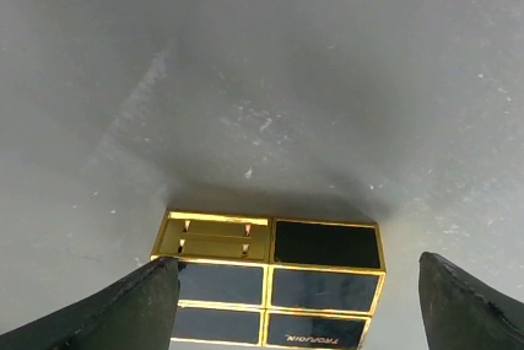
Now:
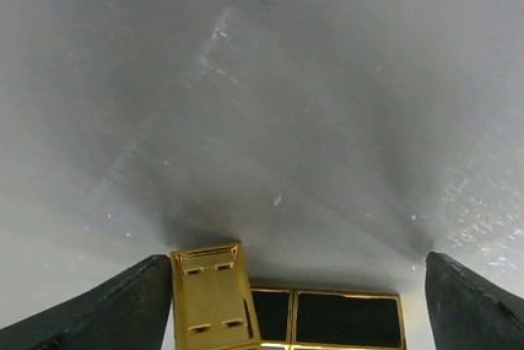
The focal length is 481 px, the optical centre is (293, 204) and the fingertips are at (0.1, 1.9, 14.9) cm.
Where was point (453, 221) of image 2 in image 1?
[408, 190]
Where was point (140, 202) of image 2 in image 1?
[126, 175]
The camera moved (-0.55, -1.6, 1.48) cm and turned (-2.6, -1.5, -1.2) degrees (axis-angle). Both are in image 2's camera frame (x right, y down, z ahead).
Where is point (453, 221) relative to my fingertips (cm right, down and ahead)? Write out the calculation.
In image 1: (408, 190)
Lens distortion: small
With the camera's turn undone = (408, 190) rotated by (2.6, 1.5, 1.2) degrees = (422, 171)
Parallax in y = 171 − 221 = -50 px
Pixels from centre = 171 − 204 = -33 px
Depth = (focal length × move down − pixels from centre × move ahead) ÷ parallax = (481 × (-1.6) − (-33) × 1.48) ÷ (-50) = (-769.6 − (-48.84)) ÷ (-50) = -720.76 ÷ (-50) = 14.4 cm
Right of the camera = (x − centre x) × depth ÷ focal length = (453 − 293) × 14.4 ÷ 481 = 4.8 cm
Down from the camera = (y − centre y) × depth ÷ focal length = (221 − 204) × 14.4 ÷ 481 = 0.5 cm
Offset = (right, down, depth) − fingertips = (4.8, 0.5, 14.4) − (0.1, 1.9, 14.9) = (4.7, -1.4, -0.5) cm
Is that point where the fingertips would close? maybe
